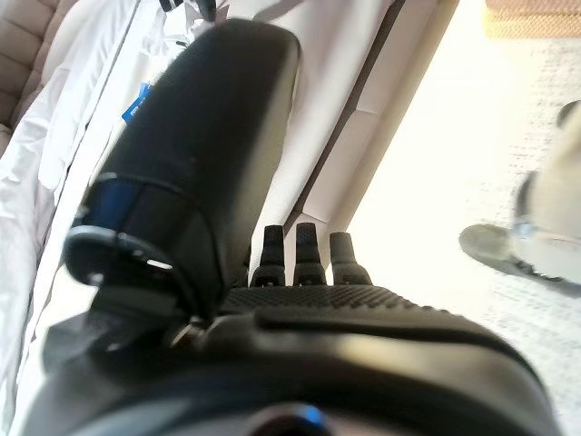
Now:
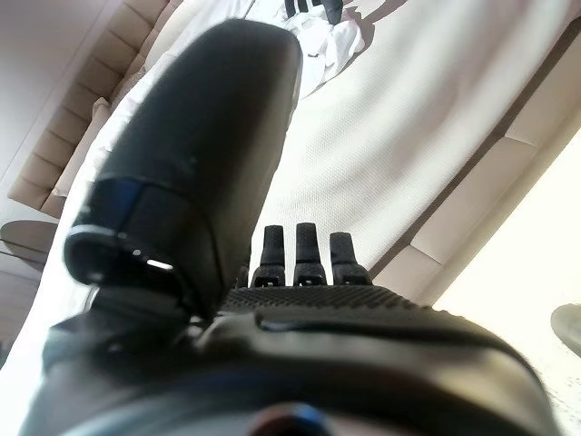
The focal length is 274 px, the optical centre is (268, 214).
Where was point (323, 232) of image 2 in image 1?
hidden
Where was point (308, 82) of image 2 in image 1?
hidden
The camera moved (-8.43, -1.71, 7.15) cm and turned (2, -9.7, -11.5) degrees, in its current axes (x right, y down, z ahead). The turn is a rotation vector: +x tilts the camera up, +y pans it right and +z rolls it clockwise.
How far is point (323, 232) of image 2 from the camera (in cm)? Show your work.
In image 1: hidden, so can't triangulate
Estimated depth ≈ 46.4 cm
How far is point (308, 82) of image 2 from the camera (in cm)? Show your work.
In image 1: hidden, so can't triangulate
Estimated depth ≈ 46.9 cm
